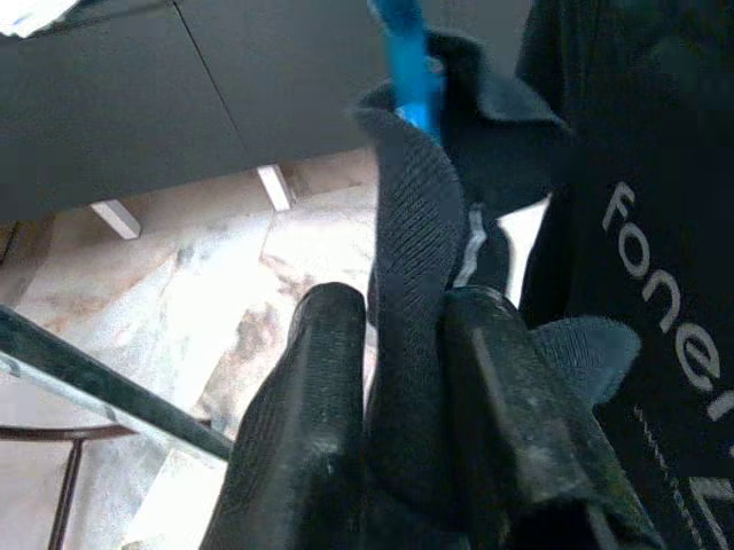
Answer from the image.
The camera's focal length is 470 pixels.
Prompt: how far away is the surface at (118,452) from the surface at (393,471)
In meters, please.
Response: 0.925

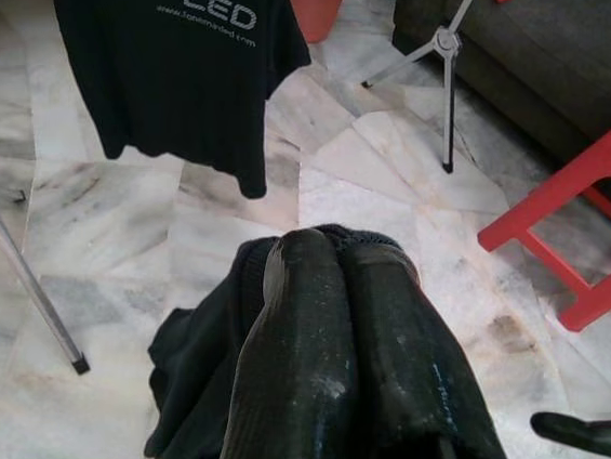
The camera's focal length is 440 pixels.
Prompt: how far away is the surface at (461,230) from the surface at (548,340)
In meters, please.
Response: 0.345

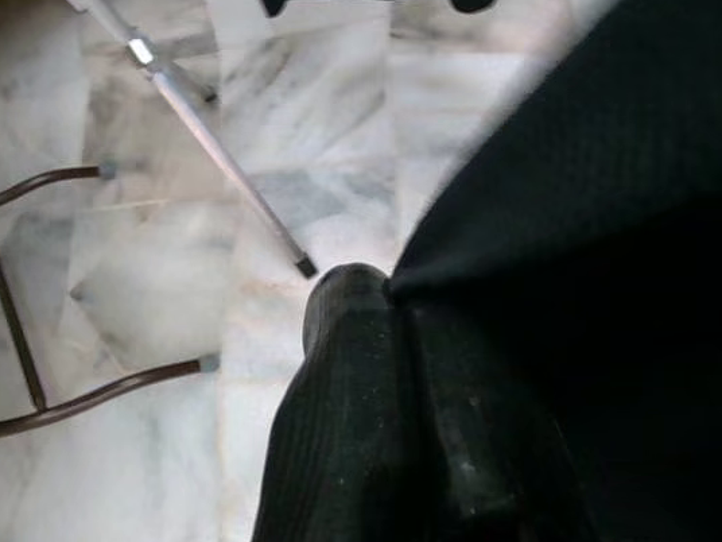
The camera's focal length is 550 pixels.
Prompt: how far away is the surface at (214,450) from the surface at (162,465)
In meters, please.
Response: 0.084

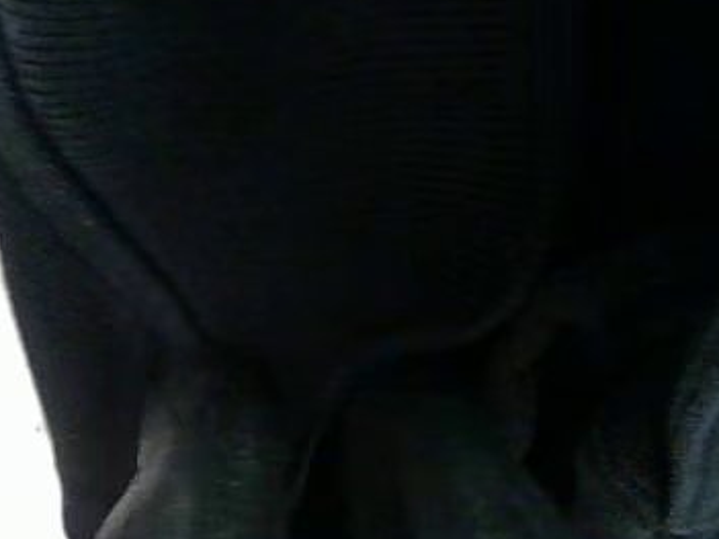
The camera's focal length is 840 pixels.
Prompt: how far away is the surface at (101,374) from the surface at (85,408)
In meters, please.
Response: 0.007

